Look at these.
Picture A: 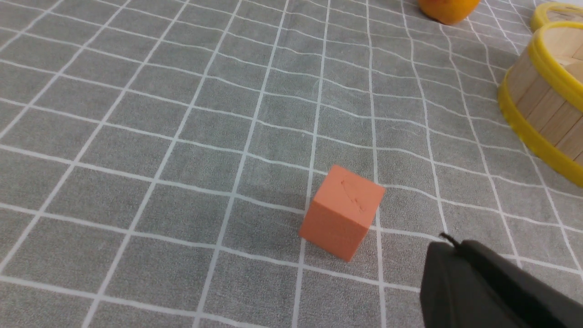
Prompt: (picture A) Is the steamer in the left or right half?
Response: right

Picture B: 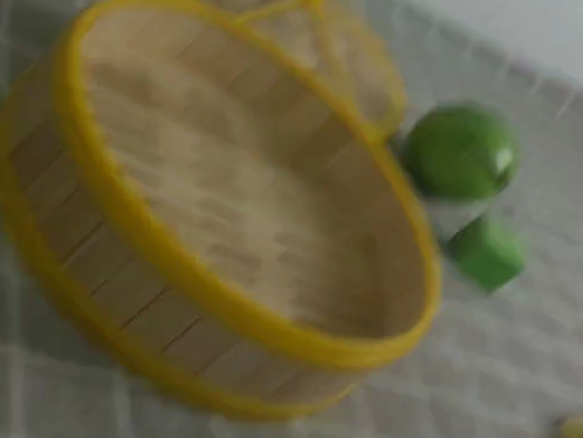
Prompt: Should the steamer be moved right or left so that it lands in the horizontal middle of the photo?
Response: right

